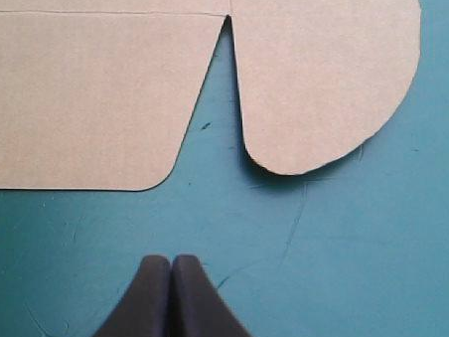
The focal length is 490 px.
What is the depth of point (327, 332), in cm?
20.8
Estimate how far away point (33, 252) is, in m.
0.224
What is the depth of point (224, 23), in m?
0.258
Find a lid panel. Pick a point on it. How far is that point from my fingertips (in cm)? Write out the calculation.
Where the fingertips would meet: at (169, 290), depth: about 12.2 cm
Lid panel: at (324, 66), depth: about 24.0 cm
Ahead = object depth - fingertip depth = 24.0 - 12.2 = 11.8 cm
Right of the fingertips: about 7.7 cm
Down from the fingertips: about -7.9 cm
Total distance = sqrt(ahead^2 + right^2 + down^2) = sqrt(11.8^2 + 7.7^2 + (-7.9)^2) = 16.2 cm
